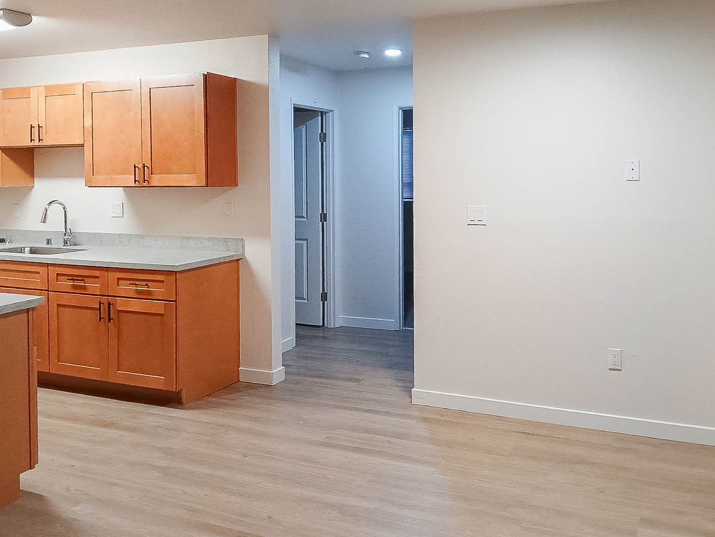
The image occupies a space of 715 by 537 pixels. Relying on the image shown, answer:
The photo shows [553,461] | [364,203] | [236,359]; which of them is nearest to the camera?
[553,461]

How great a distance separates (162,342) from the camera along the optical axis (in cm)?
431

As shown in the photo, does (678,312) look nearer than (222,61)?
Yes

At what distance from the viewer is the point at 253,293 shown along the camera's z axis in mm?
4809

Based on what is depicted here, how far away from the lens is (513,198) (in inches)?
161

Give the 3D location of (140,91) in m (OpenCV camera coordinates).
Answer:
(-1.37, -1.12, 4.55)

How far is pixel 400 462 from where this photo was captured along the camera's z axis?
3.50 metres

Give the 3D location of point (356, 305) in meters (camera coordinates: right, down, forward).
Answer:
(-0.01, 0.34, 6.75)

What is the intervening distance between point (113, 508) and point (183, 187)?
250 cm

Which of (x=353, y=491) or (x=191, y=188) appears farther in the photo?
(x=191, y=188)

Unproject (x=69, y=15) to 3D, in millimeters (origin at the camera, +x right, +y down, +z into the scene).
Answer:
(-1621, -1421, 4035)

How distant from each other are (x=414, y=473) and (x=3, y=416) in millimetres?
1788

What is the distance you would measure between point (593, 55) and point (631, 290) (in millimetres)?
1252

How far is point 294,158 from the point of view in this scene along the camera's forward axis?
22.0ft

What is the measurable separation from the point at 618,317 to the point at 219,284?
2397mm

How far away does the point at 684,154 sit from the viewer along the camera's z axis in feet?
12.2

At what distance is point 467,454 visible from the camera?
11.8 ft

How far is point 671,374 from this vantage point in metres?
3.84

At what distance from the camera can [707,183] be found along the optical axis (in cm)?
369

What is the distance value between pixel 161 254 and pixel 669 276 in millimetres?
3021

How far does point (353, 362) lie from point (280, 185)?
143cm

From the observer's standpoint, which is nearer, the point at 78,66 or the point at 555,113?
the point at 555,113

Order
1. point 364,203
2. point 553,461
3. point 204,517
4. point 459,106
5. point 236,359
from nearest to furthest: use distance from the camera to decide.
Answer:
point 204,517 → point 553,461 → point 459,106 → point 236,359 → point 364,203
